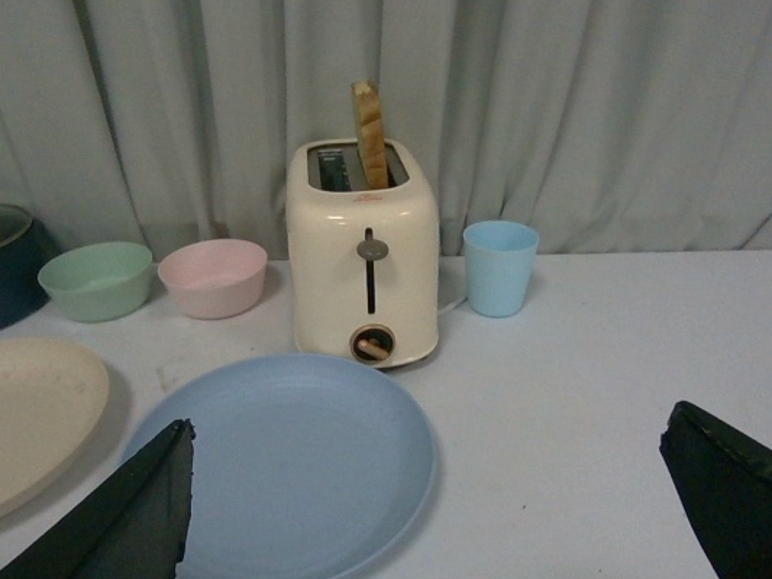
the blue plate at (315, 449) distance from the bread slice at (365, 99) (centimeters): 30
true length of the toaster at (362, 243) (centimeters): 19
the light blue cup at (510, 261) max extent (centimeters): 10
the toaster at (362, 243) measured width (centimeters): 13
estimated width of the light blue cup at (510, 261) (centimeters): 6
